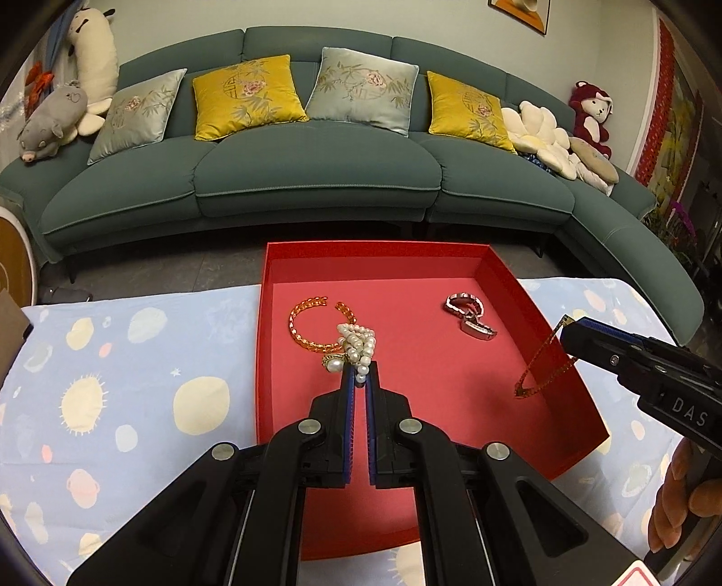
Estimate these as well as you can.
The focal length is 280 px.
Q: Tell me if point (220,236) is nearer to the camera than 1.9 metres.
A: yes
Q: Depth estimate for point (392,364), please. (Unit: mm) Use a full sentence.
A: From where the picture was taken, point (392,364) is about 225 millimetres away.
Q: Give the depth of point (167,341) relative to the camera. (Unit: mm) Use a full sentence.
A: Point (167,341) sits 206 millimetres from the camera.
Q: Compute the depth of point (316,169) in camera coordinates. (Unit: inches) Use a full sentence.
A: The distance from the camera to point (316,169) is 25.9 inches.
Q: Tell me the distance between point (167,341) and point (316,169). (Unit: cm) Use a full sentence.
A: The direct distance between point (167,341) and point (316,169) works out to 59.2 centimetres.
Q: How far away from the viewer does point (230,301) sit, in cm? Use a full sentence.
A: Point (230,301) appears at a camera distance of 24.9 centimetres.
